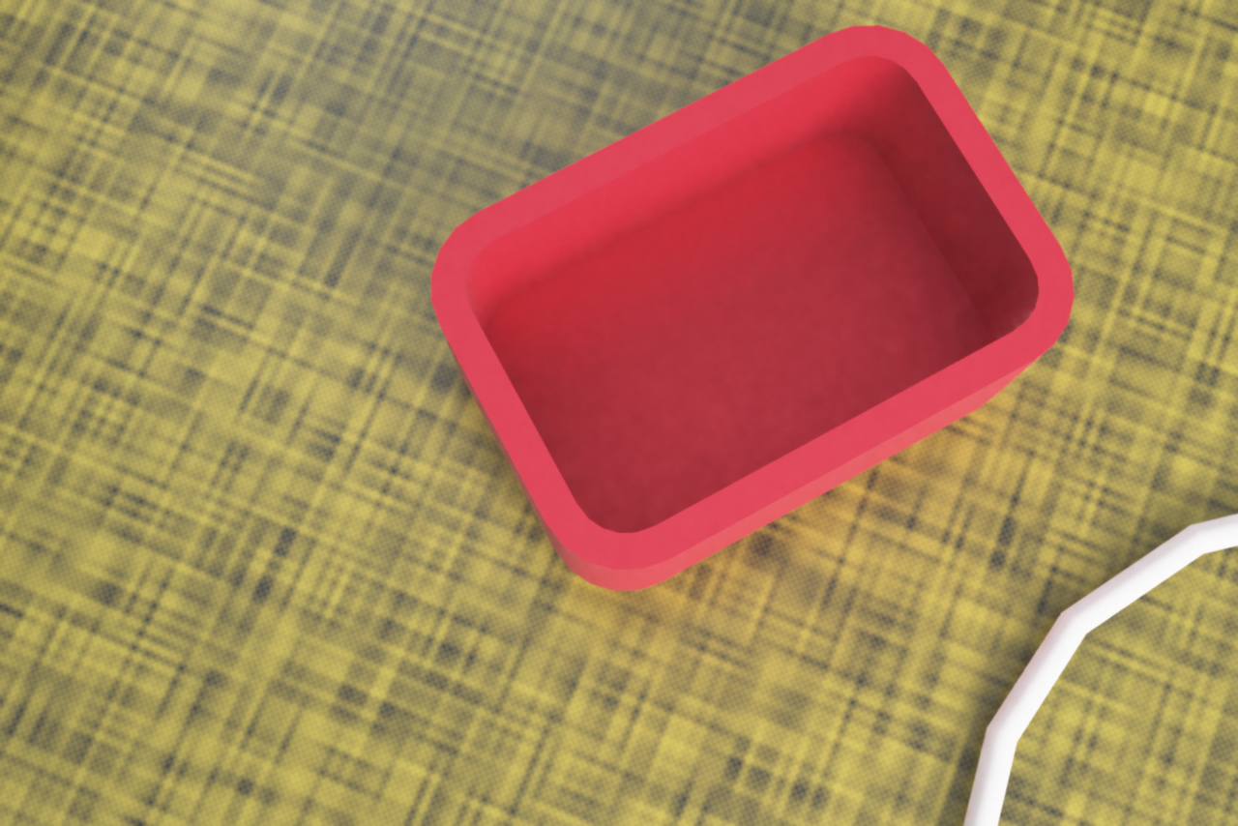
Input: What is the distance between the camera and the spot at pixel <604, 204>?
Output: It's roughly 9.8 inches from the lens.
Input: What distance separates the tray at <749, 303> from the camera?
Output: I'd say 10.6 inches.
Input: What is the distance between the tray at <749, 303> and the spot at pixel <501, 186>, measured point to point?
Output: 2.1 inches
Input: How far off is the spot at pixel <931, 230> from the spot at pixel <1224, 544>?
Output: Looks like 3.1 inches.
